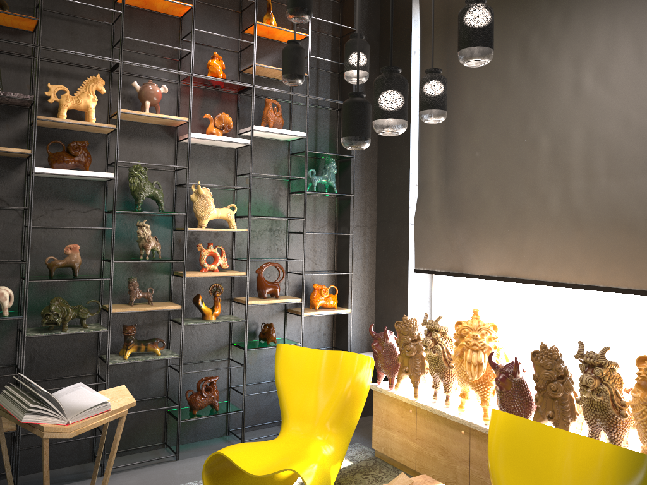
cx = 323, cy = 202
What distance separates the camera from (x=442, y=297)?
4902 mm

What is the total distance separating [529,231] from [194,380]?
269cm

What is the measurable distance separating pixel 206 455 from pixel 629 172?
11.1 feet

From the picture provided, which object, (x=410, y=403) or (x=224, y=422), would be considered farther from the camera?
(x=224, y=422)

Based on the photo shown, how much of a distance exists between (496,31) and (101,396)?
3555mm

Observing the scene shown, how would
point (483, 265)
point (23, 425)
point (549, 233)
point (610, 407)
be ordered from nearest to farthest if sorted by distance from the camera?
1. point (610, 407)
2. point (23, 425)
3. point (549, 233)
4. point (483, 265)

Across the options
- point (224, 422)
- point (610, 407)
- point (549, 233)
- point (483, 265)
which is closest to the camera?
point (610, 407)

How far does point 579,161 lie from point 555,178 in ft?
0.63

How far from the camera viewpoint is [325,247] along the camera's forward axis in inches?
196

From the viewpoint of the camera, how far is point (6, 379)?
11.7 ft

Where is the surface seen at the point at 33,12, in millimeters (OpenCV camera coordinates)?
(-1941, -1269, 3737)

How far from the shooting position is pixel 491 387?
127 inches

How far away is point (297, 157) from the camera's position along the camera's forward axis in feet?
15.9

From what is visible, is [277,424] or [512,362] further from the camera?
[277,424]

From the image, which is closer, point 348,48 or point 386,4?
point 348,48

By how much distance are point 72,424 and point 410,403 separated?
80.2 inches

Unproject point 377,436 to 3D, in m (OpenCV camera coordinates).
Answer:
(0.39, 1.67, 3.98)

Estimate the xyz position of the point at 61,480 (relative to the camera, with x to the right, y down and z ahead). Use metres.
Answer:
(-1.66, 1.77, 3.55)

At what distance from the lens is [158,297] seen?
4136mm

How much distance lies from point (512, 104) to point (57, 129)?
313 centimetres

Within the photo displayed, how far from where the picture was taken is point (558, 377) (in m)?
2.85

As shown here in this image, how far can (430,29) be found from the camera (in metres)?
4.62

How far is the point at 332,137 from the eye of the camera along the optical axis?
5.06 meters
